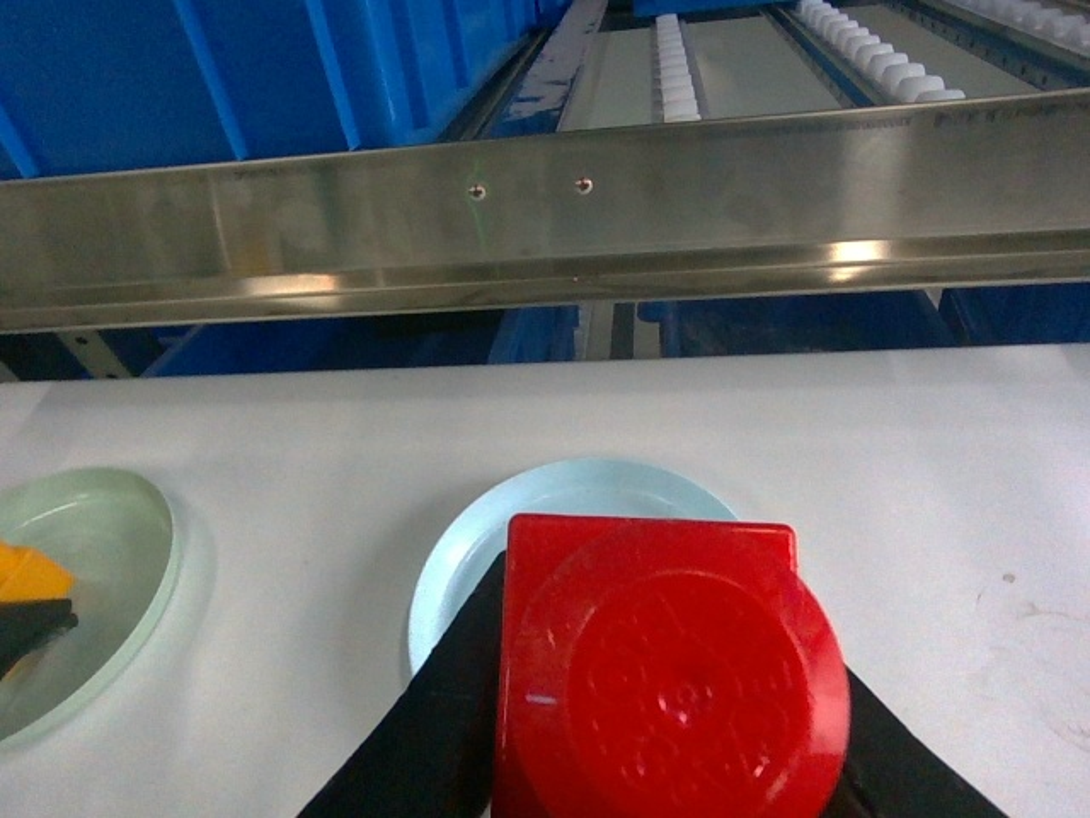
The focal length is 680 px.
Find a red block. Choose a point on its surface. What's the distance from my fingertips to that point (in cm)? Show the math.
Where the fingertips would meet: at (618, 578), depth ≈ 10.1 cm
Red block: at (675, 680), depth ≈ 6.1 cm
Ahead = object depth − fingertip depth = 6.1 − 10.1 = -4.0 cm
Right of the fingertips ≈ 0.2 cm
Down from the fingertips ≈ 0.0 cm
Distance = √(ahead² + right² + down²) = √((-4.0)² + 0.2² + 0.0²) = 4.0 cm
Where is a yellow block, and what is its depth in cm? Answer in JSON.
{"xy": [31, 578], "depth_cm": 37.5}
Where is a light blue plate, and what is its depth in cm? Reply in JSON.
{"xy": [569, 486], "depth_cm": 40.4}
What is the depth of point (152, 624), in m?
0.371
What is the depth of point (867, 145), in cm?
32.7
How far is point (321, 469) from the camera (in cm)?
45.0
